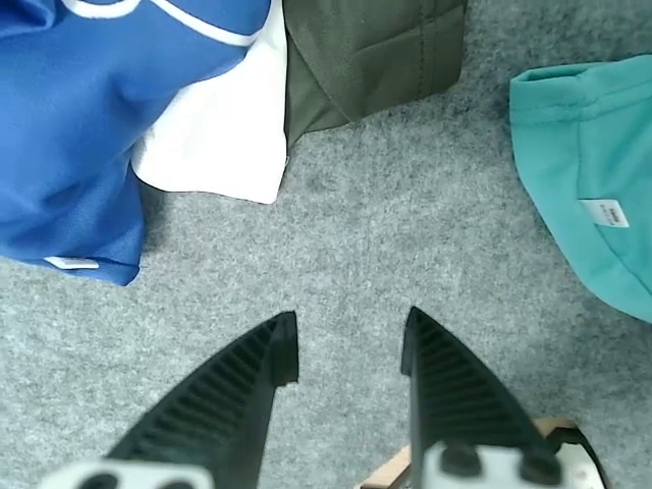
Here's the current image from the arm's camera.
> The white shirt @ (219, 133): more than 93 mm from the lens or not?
yes
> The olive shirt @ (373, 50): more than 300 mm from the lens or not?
no
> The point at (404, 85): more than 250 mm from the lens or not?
no
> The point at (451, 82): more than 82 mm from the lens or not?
yes
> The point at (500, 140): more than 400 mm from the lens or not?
no
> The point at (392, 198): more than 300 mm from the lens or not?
no
